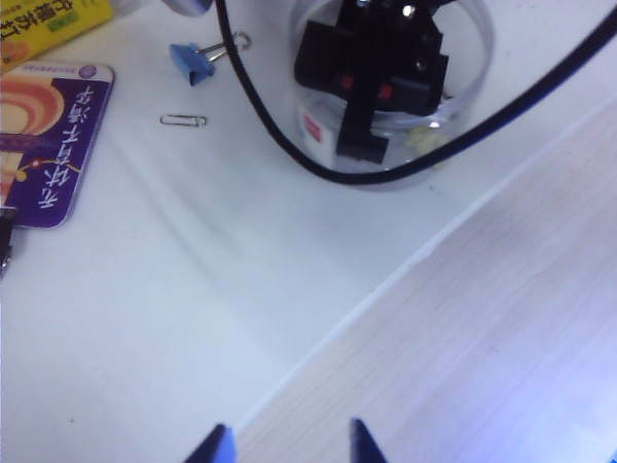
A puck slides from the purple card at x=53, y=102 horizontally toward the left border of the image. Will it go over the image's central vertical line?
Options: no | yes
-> no
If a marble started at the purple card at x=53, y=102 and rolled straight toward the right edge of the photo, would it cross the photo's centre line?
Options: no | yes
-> yes
